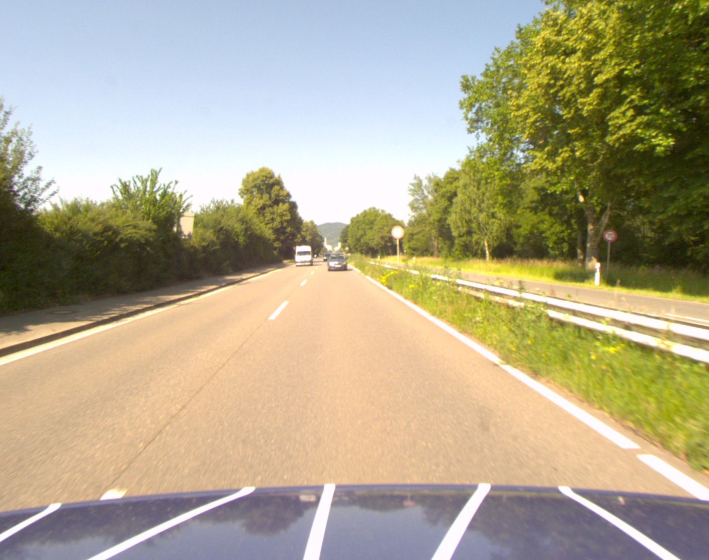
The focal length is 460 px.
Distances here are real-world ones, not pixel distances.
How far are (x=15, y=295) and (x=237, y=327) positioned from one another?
20.7ft

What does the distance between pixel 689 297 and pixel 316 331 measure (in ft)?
54.1

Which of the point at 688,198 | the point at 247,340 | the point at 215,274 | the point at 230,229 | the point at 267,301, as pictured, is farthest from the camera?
the point at 230,229

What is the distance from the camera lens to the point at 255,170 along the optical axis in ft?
242

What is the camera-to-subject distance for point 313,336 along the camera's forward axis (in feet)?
30.1

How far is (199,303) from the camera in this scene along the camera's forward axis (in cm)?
1615

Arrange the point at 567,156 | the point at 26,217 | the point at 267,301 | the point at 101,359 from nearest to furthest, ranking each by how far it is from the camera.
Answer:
the point at 101,359 < the point at 26,217 < the point at 267,301 < the point at 567,156

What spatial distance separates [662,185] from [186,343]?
58.9 feet

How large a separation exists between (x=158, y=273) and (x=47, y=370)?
1395 cm

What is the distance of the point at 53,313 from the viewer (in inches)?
483

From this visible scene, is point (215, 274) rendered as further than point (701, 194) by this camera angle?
Yes

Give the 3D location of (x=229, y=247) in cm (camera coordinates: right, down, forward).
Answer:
(-1022, -268, 3614)

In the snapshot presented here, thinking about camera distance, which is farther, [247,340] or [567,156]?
[567,156]

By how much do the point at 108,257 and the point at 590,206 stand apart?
28.0 meters

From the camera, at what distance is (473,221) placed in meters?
48.4

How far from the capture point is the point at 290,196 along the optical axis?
75.4 meters

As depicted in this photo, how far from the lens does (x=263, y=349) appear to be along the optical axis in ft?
26.2

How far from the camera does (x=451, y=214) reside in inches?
2185

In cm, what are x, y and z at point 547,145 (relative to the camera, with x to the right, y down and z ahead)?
(907, -641, 2203)

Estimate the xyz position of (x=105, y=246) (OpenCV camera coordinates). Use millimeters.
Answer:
(-8690, -1182, 15365)

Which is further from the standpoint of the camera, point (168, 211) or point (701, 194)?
point (168, 211)

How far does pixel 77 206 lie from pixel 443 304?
42.2ft

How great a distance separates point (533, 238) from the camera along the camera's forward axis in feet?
179
